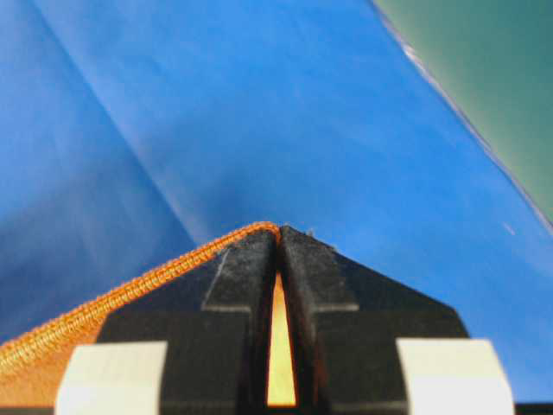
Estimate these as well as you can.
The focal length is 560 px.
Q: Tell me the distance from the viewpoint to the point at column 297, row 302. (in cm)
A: 10.9
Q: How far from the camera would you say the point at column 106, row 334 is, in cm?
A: 8.6
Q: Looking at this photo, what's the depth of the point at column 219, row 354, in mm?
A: 82
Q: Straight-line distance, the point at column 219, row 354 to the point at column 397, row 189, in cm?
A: 23.5
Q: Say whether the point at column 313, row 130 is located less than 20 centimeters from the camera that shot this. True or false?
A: false
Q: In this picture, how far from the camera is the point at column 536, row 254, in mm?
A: 302
